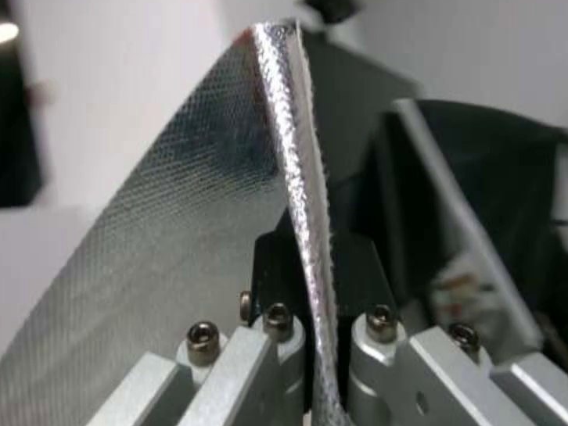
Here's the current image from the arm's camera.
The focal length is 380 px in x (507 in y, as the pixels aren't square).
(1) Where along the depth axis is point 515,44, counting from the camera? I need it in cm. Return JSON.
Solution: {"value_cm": 227.9}
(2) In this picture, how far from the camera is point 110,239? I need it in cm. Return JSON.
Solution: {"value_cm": 15.5}
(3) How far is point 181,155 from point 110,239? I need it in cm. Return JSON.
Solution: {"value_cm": 3.9}
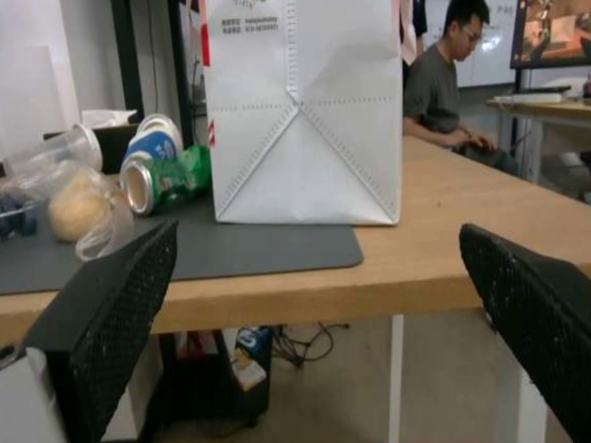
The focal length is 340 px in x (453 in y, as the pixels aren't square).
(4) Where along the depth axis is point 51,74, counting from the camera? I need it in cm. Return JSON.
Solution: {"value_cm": 80.2}
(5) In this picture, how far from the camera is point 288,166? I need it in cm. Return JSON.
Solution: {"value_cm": 34.6}
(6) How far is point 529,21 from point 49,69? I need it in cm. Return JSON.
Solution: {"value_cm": 144.8}
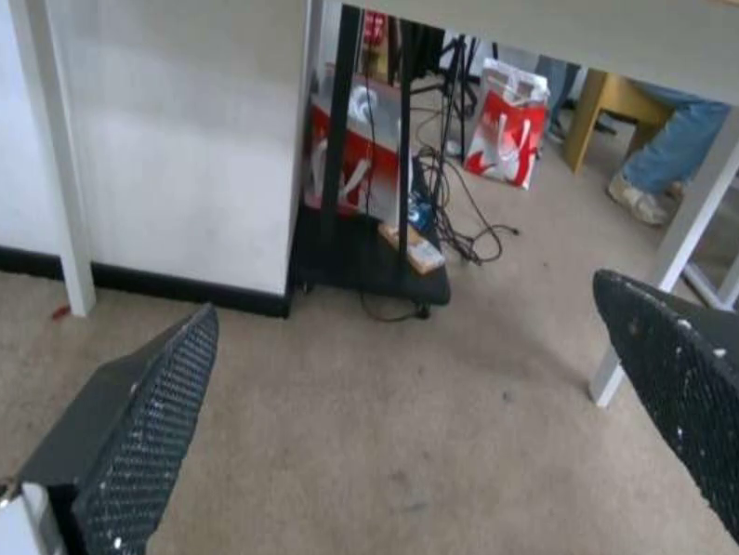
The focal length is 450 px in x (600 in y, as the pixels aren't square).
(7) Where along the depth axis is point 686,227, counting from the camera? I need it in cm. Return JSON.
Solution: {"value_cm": 88.6}
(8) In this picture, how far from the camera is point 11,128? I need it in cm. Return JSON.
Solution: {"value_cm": 86.8}
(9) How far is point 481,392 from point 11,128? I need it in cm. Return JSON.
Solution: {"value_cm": 107.1}
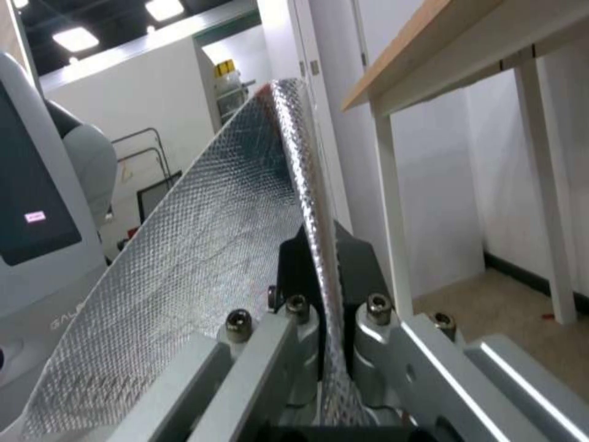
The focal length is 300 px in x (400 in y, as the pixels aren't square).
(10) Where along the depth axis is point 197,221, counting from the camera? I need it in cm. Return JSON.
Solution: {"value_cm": 16.4}
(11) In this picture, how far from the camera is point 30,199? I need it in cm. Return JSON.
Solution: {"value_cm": 24.5}
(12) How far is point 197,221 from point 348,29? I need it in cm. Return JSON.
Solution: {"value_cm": 123.8}
